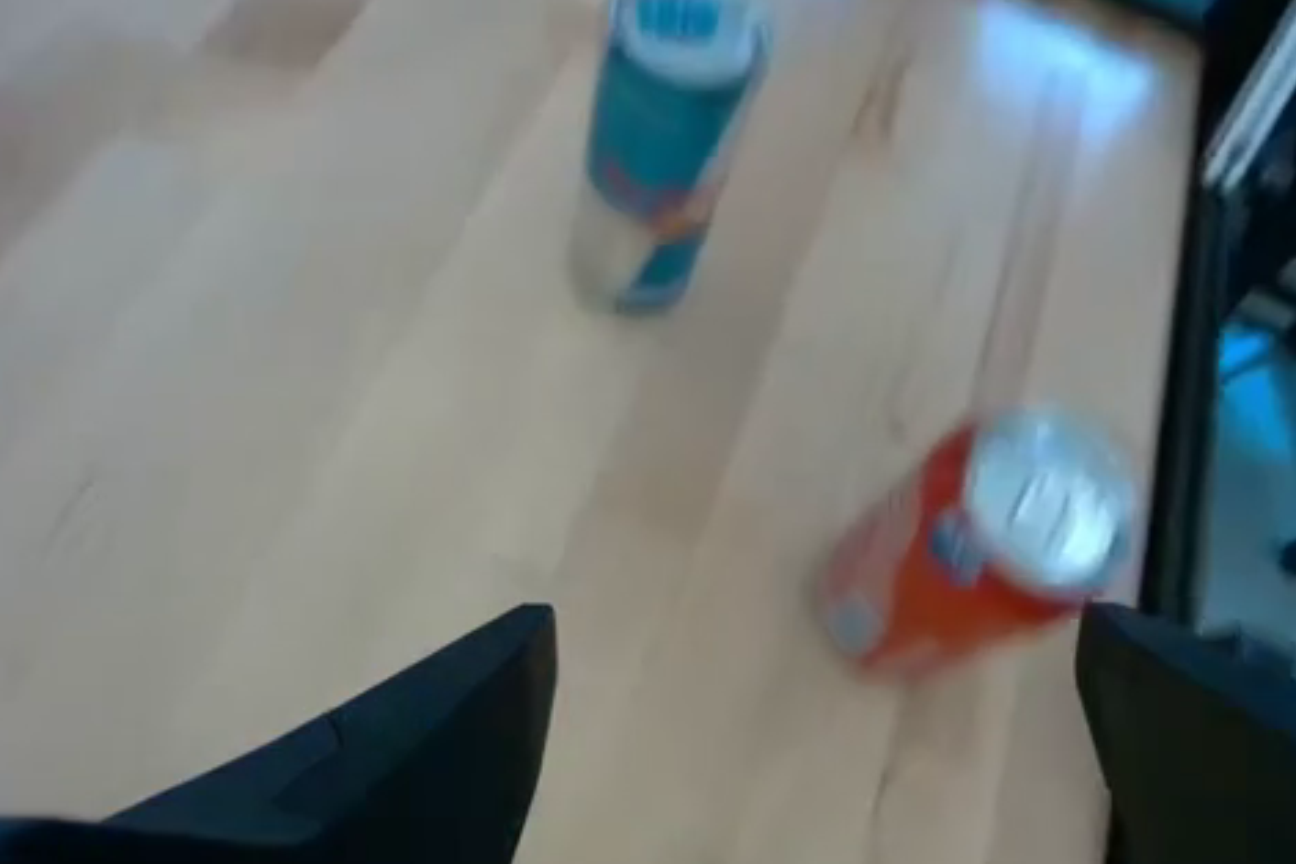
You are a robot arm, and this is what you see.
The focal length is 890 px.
Of the round aluminium-topped can seen at (683, 61) or the red can seen at (989, 543), which would a right-moving sweep hit last? The red can
Wiping the photo from its left edge toward its right edge, which gets reached sooner, the red can seen at (989, 543) or the round aluminium-topped can seen at (683, 61)? The round aluminium-topped can
